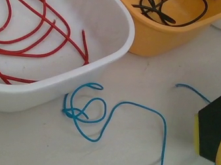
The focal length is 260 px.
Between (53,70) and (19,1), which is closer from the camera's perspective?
(53,70)

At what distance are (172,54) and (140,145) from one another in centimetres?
13.4

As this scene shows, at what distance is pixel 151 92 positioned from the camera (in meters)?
0.290

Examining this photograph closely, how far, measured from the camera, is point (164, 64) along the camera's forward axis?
318 mm

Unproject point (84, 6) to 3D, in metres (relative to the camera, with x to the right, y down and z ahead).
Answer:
(-0.030, -0.088, 0.288)

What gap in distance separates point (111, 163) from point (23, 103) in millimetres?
93

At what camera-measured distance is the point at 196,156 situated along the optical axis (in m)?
0.268

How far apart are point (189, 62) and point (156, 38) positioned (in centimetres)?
8.6

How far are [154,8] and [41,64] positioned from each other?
17.8 cm

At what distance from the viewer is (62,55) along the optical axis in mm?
271

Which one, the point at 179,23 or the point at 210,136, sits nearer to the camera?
the point at 210,136

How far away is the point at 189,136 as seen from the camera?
0.277 meters

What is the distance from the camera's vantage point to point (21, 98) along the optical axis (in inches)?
7.23

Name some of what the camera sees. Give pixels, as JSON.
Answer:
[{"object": "red cable", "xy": [4, 11]}, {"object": "light blue cable", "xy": [111, 112]}]

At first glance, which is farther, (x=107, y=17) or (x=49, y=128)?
(x=107, y=17)

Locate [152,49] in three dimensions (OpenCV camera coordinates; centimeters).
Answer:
(4.6, -3.7, 29.3)

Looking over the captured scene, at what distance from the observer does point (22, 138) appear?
0.217 m

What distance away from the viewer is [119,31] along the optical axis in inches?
9.93
